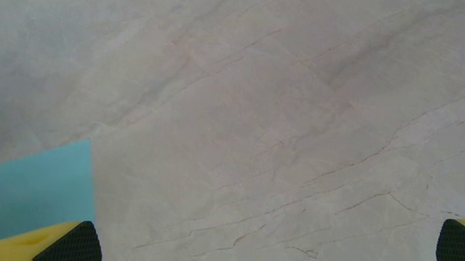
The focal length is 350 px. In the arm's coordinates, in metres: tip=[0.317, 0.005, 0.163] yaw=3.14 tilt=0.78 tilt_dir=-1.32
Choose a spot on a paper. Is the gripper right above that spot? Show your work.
Paper: pixel (39, 190)
Going straight down, the gripper lands at: (324, 221)
Error right in the picture ≈ -0.245 m
Error up in the picture ≈ 0.028 m
Picture right, in the arm's axes = (cos(yaw), sin(yaw)) = (cos(3.14), sin(3.14)) = (-1.000, 0.002)
Picture up, in the arm's axes = (-sin(yaw), cos(yaw)) = (-0.002, -1.000)
Move = error right · picture right + error up · picture up = -0.245 · (-1.000, 0.002) + 0.028 · (-0.002, -1.000) = (0.245, -0.028) m
Goal = tip + move = (0.317, 0.005) + (0.245, -0.028) = (0.562, -0.023) m
Distance to move = √(0.245² + (-0.028)²) = 0.247 m
Lined up (within 0.02 m)? 0.247 ≥ 0.02, so no
